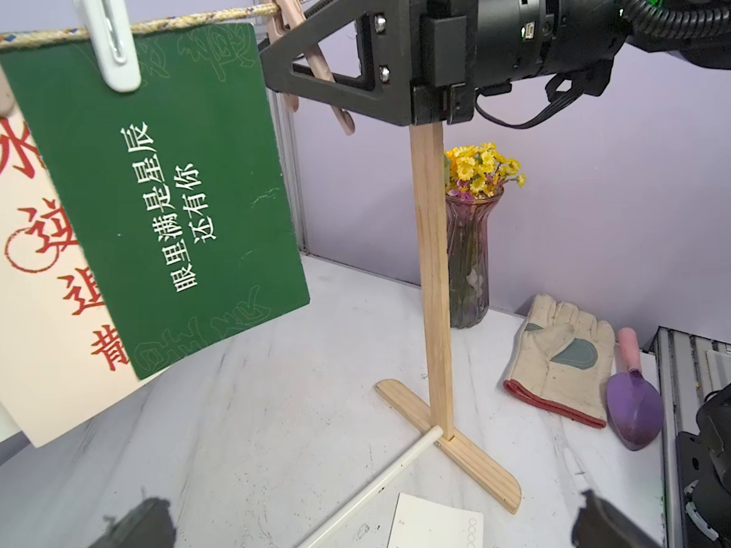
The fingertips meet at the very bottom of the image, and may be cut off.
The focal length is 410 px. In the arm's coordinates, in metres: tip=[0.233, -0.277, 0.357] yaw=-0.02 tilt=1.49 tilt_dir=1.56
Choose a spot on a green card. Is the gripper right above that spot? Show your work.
Green card: at (161, 160)
Spot straight below the gripper: below the image
Error right in the image ≈ -0.107 m
Error up in the image ≈ 0.146 m
Image right, in the arm's axes = (cos(yaw), sin(yaw)) = (cos(-0.02), sin(-0.02)) = (1.000, -0.020)
Image up, in the arm's axes = (-sin(yaw), cos(yaw)) = (0.020, 1.000)
Move = error right × image right + error up × image up = -0.107 × (1.000, -0.020) + 0.146 × (0.020, 1.000) = (-0.104, 0.148) m
New position = tip + move = (0.233, -0.277) + (-0.104, 0.148) = (0.129, -0.129) m
Distance to move = √((-0.104)² + 0.148²) = 0.181 m
Lined up (within 0.02 m)? 0.181 ≥ 0.02, so no
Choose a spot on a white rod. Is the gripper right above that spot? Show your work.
White rod: at (339, 519)
Spot straight below the gripper: below the image
Error right in the image ≈ -0.054 m
Error up in the image ≈ 0.196 m
Image right, in the arm's axes = (cos(yaw), sin(yaw)) = (cos(-0.02), sin(-0.02)) = (1.000, -0.020)
Image up, in the arm's axes = (-sin(yaw), cos(yaw)) = (0.020, 1.000)
Move = error right × image right + error up × image up = -0.054 × (1.000, -0.020) + 0.196 × (0.020, 1.000) = (-0.050, 0.197) m
New position = tip + move = (0.233, -0.277) + (-0.050, 0.197) = (0.183, -0.080) m
Distance to move = √((-0.050)² + 0.197²) = 0.203 m
Lined up (within 0.02 m)? 0.203 ≥ 0.02, so no
